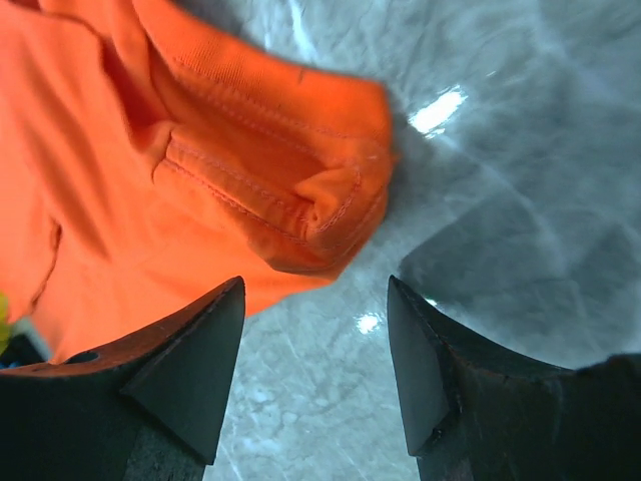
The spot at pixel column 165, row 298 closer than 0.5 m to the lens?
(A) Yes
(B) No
A
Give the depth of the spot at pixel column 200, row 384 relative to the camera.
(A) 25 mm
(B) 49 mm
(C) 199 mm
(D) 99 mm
D
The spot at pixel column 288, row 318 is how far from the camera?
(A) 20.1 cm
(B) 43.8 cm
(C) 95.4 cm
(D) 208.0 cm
A
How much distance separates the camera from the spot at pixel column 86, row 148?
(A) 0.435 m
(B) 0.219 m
B
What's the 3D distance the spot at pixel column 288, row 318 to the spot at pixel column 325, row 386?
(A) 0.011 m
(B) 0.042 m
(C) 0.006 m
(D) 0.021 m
B
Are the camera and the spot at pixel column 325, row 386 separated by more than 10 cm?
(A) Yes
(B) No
A
